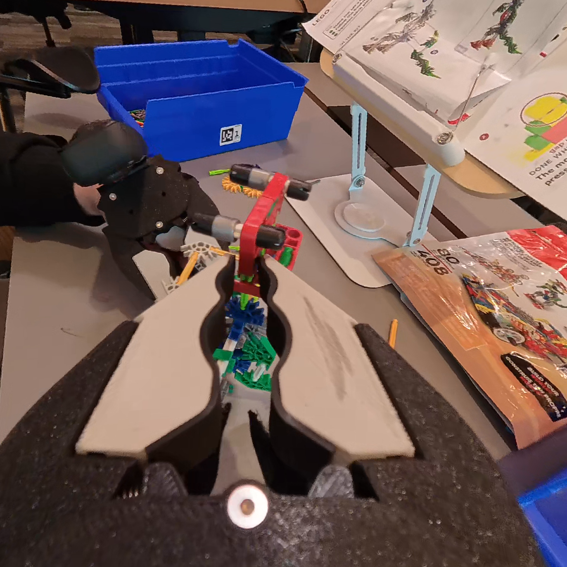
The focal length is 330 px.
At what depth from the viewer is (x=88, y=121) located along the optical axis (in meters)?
0.56

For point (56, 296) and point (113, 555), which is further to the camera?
point (56, 296)

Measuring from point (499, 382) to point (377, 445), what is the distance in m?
0.34

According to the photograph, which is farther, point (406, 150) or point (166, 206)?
point (406, 150)

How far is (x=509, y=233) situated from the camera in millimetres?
548

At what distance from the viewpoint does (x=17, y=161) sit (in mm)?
330

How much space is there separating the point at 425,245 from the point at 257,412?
0.33 meters

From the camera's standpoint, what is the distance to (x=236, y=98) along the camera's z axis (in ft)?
1.65

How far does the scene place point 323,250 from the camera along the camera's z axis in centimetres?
45.4

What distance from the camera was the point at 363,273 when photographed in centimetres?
43.2

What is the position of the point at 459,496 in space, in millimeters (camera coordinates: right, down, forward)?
(30, 36, 59)

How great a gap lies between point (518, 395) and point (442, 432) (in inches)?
13.17

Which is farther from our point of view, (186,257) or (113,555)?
(186,257)

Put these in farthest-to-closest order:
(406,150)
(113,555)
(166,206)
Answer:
(406,150)
(166,206)
(113,555)

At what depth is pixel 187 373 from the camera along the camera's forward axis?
7.7cm

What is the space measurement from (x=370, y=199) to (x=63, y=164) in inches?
17.72

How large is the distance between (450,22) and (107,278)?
44.2cm

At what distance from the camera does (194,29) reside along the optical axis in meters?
0.82

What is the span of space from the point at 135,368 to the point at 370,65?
0.42 m

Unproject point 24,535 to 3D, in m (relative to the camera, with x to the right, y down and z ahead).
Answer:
(-0.040, 0.039, 0.046)

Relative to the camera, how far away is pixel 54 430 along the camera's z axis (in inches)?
2.40

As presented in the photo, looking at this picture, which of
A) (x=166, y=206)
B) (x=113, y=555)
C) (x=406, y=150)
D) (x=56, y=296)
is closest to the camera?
(x=113, y=555)

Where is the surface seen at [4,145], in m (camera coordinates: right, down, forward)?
(-0.298, -0.146, 0.329)
